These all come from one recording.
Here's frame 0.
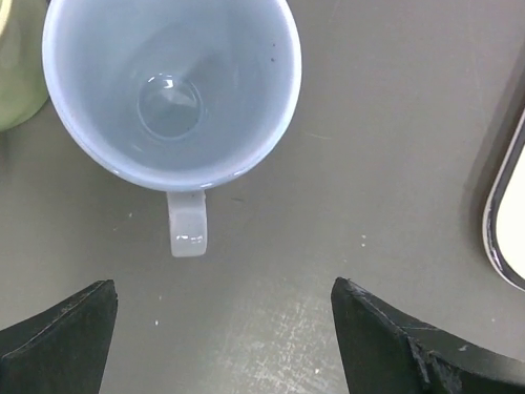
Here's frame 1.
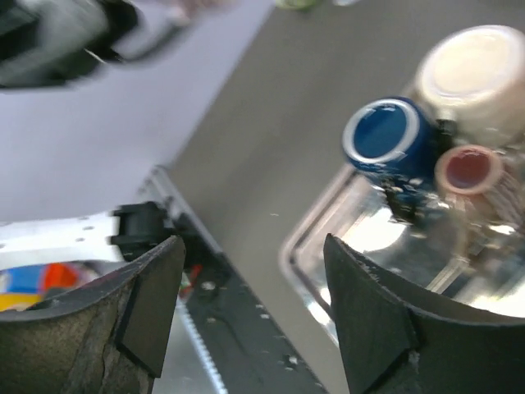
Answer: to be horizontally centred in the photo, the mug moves left.
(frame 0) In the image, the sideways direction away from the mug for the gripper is right.
